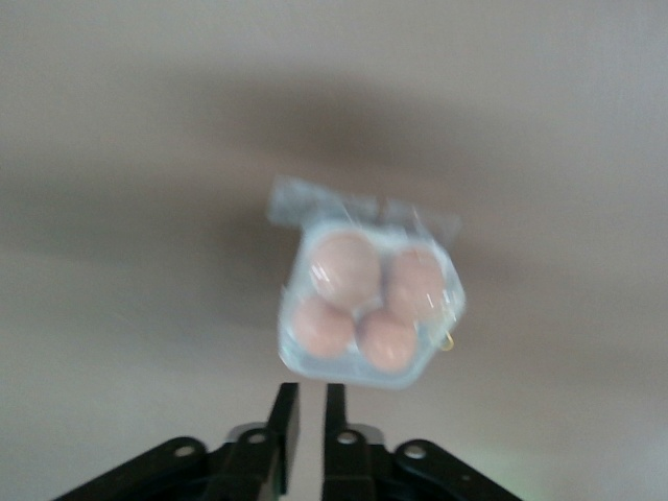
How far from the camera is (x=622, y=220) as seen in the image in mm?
313

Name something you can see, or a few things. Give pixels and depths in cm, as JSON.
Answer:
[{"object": "box", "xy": [371, 312], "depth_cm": 26.9}]

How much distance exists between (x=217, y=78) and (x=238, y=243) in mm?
106

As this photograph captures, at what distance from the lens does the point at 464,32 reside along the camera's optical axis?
0.226m

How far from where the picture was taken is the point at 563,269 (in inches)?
13.08

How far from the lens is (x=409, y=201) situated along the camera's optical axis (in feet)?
0.917

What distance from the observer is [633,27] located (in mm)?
236

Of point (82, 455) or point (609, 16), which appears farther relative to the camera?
point (82, 455)

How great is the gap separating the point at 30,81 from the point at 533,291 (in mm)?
372

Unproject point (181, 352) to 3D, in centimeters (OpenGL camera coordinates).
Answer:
(-12.6, -7.8, -32.4)

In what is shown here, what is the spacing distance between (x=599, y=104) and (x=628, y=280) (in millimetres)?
171

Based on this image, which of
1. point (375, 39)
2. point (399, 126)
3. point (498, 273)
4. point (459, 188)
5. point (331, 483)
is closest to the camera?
point (331, 483)

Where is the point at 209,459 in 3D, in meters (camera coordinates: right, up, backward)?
(-0.036, -0.057, -0.112)

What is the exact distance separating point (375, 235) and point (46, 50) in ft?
0.673

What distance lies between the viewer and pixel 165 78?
0.218 m

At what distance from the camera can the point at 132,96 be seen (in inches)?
8.67

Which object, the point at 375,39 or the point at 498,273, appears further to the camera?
the point at 498,273

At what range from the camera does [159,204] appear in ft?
0.837
